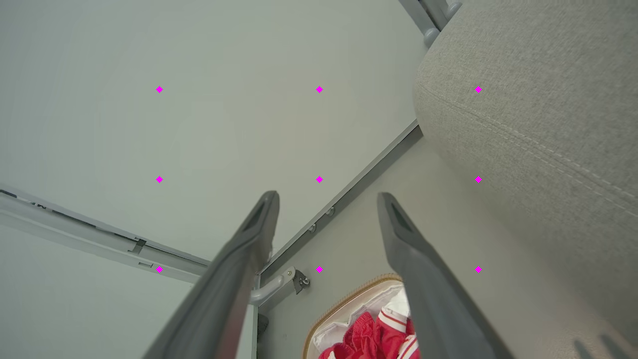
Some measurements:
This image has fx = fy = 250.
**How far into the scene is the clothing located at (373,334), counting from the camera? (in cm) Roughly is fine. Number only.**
40

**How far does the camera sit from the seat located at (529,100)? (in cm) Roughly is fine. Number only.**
19

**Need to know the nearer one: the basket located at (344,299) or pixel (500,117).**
pixel (500,117)

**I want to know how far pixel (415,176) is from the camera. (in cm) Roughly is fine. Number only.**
68

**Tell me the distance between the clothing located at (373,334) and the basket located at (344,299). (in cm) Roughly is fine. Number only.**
8

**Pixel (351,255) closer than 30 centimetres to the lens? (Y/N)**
N

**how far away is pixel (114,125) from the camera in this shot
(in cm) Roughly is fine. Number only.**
55

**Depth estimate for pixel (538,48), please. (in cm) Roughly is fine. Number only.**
19

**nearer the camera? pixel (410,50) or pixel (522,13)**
pixel (522,13)

